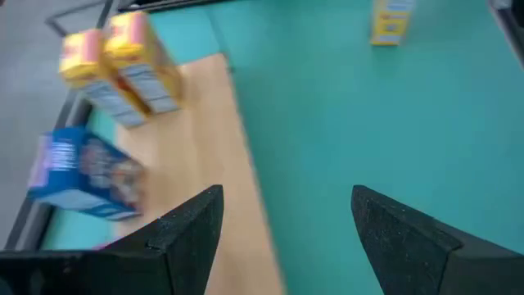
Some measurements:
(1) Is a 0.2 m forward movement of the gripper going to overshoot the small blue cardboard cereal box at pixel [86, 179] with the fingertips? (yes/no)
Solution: Yes
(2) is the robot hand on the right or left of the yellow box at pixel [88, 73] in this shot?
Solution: right
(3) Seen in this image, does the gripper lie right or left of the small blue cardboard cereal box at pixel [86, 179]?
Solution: right
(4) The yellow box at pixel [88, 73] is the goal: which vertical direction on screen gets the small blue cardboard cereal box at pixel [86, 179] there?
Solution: up
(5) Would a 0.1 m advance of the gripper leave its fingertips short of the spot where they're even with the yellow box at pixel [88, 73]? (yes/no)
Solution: Yes
